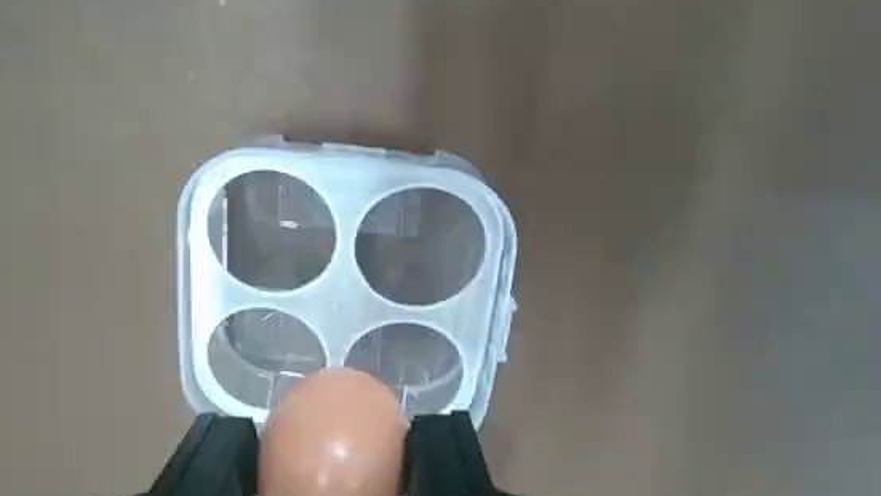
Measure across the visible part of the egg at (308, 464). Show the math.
True size ≈ 2.9 cm
Edge pixels: (259, 461), (401, 471)
Size in the image = √((401 - 259)² + (471 - 461)²) = 142 px
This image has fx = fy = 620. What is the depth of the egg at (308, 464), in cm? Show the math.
Distance from the camera = focal length · true size / size in the image = 620 · 2.9 / 142 = 12.7 cm
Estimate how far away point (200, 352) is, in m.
0.208
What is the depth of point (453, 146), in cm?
21.1
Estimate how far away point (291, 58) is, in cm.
20.3
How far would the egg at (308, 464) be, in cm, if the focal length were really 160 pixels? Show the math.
Distance from the camera = focal length · true size / size in the image = 160 · 2.9 / 142 = 3.3 cm
